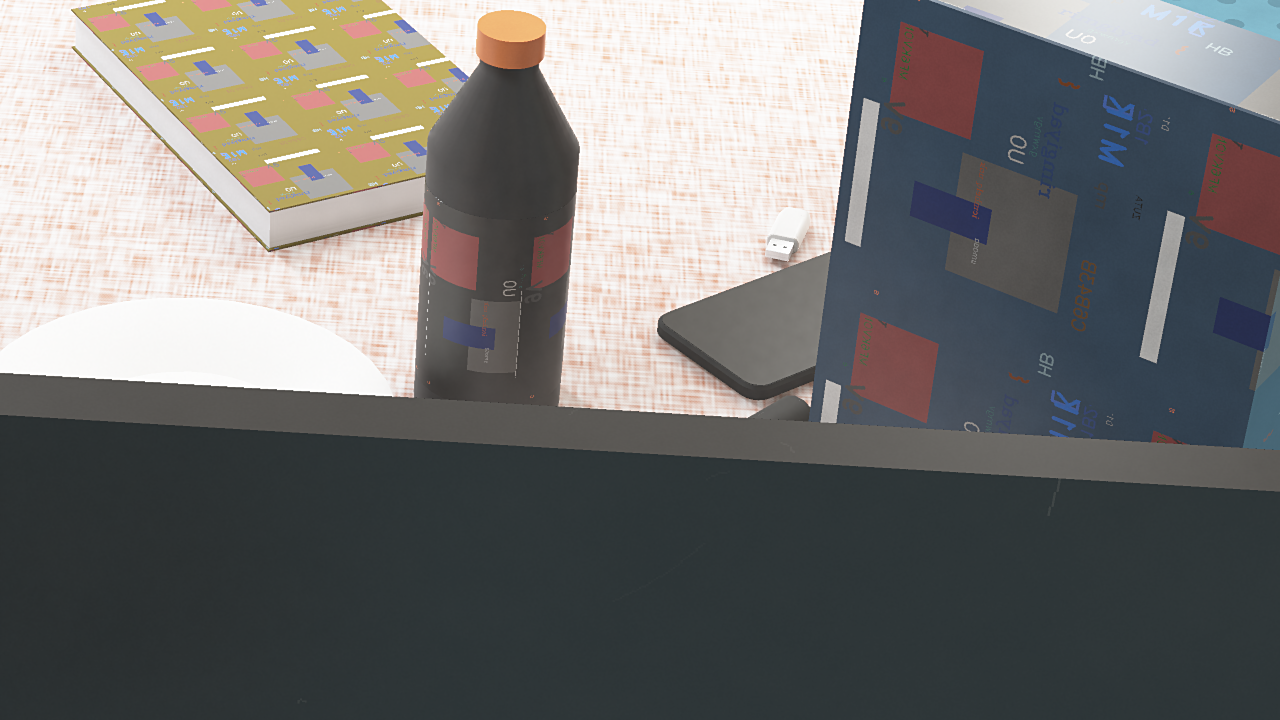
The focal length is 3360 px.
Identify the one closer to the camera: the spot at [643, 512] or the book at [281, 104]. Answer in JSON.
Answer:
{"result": "spot at [643, 512]"}
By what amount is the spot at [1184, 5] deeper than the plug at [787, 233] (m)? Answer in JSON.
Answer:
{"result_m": 2.1}
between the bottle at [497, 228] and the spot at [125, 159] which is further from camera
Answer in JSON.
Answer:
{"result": "spot at [125, 159]"}
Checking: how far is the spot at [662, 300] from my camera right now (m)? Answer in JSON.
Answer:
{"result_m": 1.6}
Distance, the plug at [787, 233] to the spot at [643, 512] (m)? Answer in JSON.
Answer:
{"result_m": 0.8}
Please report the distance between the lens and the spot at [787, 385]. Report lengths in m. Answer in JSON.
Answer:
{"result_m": 1.6}
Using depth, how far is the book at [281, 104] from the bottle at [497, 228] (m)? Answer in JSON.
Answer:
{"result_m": 0.3}
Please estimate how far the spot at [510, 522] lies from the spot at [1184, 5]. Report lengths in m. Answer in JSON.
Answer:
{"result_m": 3.0}
